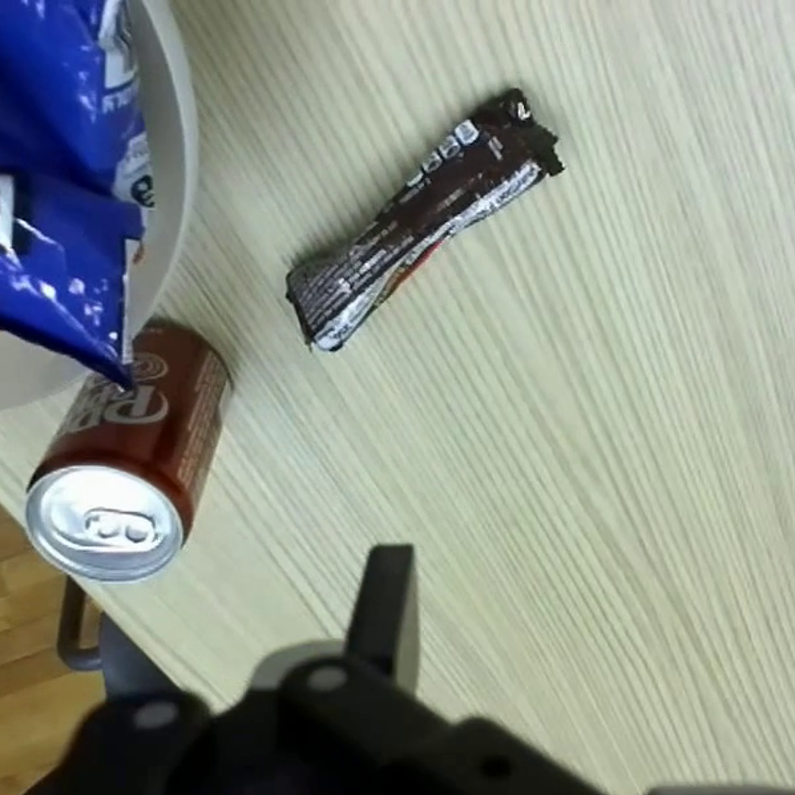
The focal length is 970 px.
How long is the soda can near [149, 432] physically? In centimetres, please.
11.2 centimetres
i wonder if the soda can near [149, 432] is wider than 3 centimetres
Answer yes or no.
yes
Give an estimate of the distance between the soda can near [149, 432] and the dark wrapped bar near [422, 224]. In centimetres, please.
12.9 centimetres
